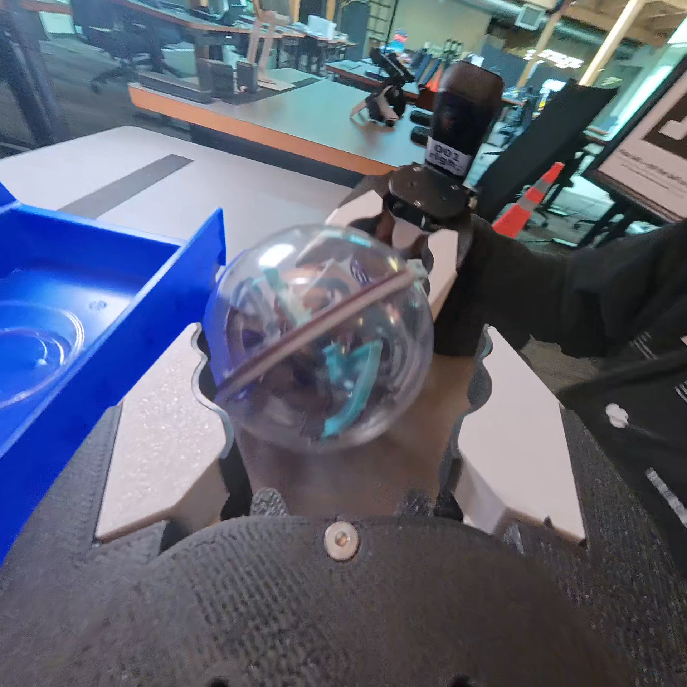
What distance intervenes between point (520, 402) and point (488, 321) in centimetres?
34.2

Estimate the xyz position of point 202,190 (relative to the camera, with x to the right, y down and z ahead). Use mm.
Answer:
(-242, -262, 494)

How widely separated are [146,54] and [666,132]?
15.233ft

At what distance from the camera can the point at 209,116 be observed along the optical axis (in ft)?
1.964

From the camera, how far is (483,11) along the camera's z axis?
488.1 centimetres

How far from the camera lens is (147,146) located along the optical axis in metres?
0.567

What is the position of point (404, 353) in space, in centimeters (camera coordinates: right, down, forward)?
(3.4, 0.5, 16.0)

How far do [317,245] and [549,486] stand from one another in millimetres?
144

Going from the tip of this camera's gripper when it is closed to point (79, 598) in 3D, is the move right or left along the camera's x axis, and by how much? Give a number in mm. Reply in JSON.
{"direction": "left", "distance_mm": 42}

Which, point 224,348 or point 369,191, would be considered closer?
point 224,348

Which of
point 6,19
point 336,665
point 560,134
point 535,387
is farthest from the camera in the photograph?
point 560,134

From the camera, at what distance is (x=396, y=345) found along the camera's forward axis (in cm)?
15.7

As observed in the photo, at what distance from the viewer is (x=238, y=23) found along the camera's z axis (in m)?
2.999

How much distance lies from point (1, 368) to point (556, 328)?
57.6 centimetres

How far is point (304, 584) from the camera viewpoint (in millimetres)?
45

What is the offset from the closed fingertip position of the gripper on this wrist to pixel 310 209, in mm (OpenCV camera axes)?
(-61, -237, 386)

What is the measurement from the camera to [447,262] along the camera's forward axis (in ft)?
0.798

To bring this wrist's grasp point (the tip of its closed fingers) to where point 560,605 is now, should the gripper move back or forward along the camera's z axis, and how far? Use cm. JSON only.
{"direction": "back", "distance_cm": 10.9}

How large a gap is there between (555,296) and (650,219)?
415 millimetres

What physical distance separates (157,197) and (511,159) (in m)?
1.188

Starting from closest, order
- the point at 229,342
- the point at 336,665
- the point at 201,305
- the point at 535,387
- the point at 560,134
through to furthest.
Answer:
the point at 336,665 < the point at 535,387 < the point at 229,342 < the point at 201,305 < the point at 560,134

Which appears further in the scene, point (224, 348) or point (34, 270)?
point (34, 270)

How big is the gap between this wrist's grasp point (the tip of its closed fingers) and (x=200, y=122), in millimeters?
712

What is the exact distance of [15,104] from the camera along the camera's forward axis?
88.07 inches

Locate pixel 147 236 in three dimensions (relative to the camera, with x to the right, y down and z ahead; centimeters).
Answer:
(-20.0, -11.0, 29.5)

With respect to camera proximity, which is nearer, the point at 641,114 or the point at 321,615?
the point at 321,615

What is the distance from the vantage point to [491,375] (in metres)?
0.094
